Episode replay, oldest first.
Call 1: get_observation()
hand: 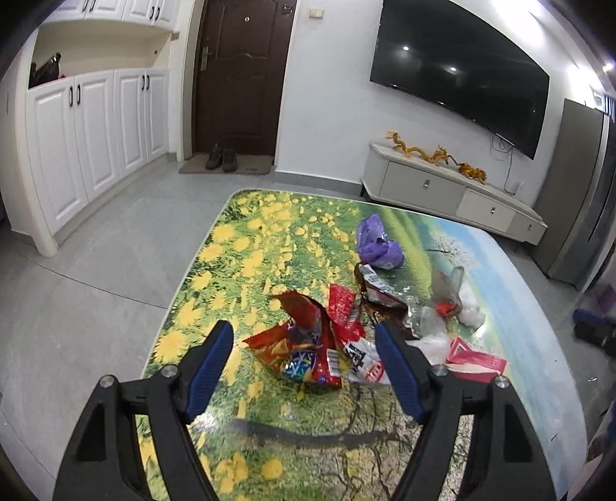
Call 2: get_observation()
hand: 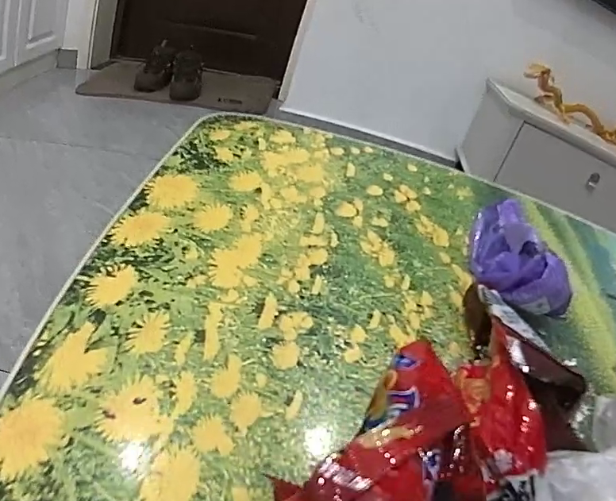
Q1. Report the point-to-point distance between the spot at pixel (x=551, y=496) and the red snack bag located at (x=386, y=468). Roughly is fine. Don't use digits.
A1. Four inches

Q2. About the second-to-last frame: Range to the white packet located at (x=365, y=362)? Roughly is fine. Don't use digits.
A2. Six inches

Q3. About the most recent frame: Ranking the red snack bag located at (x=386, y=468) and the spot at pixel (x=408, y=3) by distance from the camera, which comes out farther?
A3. The spot at pixel (x=408, y=3)

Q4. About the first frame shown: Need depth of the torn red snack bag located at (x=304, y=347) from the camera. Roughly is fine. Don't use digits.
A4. Six inches

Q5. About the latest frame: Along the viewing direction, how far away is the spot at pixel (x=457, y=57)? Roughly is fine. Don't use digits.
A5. Fifty-six inches

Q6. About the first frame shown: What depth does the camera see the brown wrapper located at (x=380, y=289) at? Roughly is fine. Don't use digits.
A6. Eight inches

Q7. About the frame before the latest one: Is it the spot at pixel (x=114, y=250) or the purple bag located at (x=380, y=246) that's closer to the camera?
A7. The purple bag located at (x=380, y=246)

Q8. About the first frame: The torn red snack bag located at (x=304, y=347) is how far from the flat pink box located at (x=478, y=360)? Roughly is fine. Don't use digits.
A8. Seven inches

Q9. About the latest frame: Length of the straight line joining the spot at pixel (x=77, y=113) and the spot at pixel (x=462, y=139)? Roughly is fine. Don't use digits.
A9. Fifty-two inches

